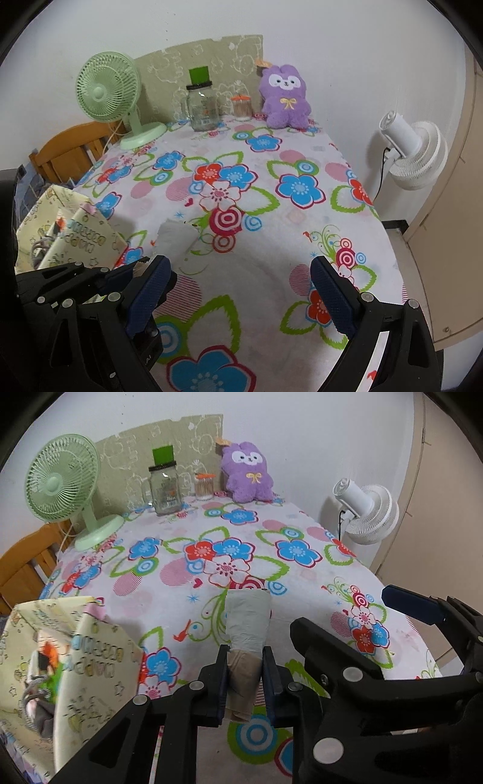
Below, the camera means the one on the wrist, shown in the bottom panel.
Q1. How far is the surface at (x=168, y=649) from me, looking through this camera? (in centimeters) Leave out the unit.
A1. 18.9

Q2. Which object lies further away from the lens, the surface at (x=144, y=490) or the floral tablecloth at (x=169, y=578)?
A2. surface at (x=144, y=490)

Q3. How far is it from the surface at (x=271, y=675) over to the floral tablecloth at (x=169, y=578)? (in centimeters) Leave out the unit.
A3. 22.9

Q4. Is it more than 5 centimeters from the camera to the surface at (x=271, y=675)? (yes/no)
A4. yes

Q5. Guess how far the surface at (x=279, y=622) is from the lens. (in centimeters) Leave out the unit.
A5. 21.6

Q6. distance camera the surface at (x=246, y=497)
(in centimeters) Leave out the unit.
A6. 44.5

